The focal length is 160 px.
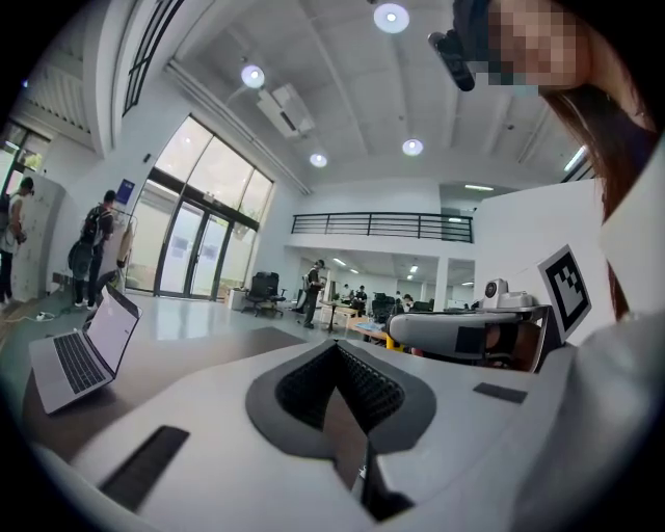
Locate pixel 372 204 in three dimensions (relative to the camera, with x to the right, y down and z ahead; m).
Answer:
(1.219, -1.894, 4.664)

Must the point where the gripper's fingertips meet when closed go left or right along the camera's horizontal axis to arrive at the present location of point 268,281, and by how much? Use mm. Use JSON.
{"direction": "left", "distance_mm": 1781}

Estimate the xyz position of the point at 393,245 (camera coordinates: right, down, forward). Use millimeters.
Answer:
(1608, -507, 4060)

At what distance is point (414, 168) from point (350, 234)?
9.871 feet

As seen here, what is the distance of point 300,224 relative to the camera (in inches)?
222.57

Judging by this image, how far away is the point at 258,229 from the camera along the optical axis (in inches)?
185.23

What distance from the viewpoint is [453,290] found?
7014mm

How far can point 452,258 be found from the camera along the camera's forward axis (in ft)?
11.045

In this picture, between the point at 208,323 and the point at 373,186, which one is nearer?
the point at 208,323

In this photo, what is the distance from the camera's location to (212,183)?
310.6cm

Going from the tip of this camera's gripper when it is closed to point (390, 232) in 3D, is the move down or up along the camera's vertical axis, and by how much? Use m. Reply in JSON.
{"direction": "up", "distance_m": 0.978}

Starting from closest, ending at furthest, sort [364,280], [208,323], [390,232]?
[208,323] → [390,232] → [364,280]

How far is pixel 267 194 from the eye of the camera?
4858 mm

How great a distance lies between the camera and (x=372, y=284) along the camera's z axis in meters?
6.674

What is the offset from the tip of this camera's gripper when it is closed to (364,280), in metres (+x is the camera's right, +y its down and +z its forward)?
(1.347, 0.635, 6.732)

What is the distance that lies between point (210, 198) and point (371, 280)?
6.353 metres

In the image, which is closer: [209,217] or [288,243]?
[209,217]

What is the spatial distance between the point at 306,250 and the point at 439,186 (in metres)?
5.139

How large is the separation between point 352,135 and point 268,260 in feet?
15.829

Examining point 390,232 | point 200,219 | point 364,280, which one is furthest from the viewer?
point 364,280

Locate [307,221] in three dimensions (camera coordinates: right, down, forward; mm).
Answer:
(-964, -1556, 5555)

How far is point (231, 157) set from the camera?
3.359 metres

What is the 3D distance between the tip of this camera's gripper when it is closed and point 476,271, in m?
4.533

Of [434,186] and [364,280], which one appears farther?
[364,280]

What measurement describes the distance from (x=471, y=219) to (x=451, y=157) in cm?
225.7

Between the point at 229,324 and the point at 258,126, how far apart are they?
5.054 metres

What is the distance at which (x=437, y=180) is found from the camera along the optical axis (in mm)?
3951
